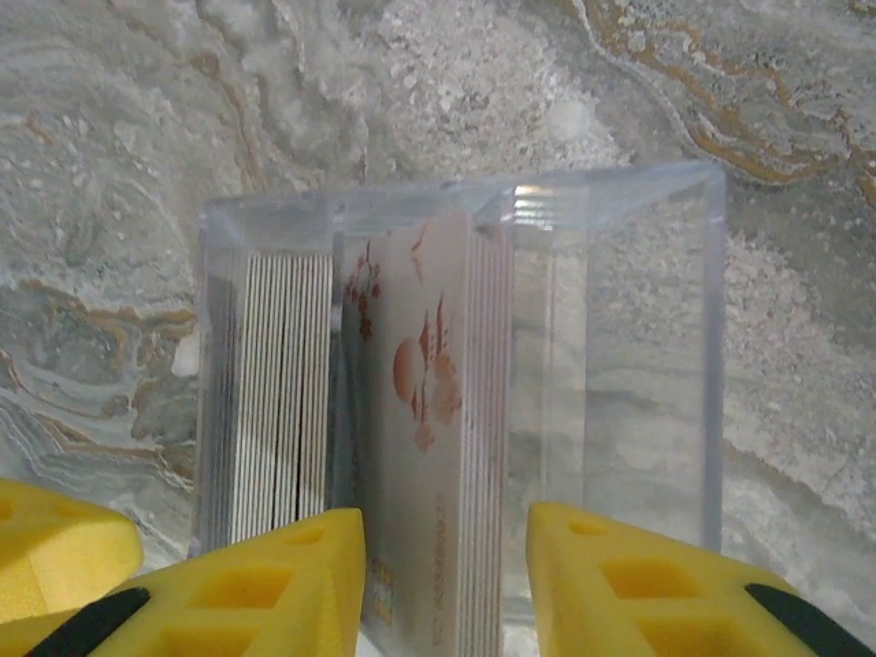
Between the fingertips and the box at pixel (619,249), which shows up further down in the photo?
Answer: The fingertips
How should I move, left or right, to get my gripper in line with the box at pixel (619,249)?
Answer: Right
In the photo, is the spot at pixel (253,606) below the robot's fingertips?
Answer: Yes
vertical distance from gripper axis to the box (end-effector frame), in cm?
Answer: Up 3 cm
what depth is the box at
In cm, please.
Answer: 15 cm
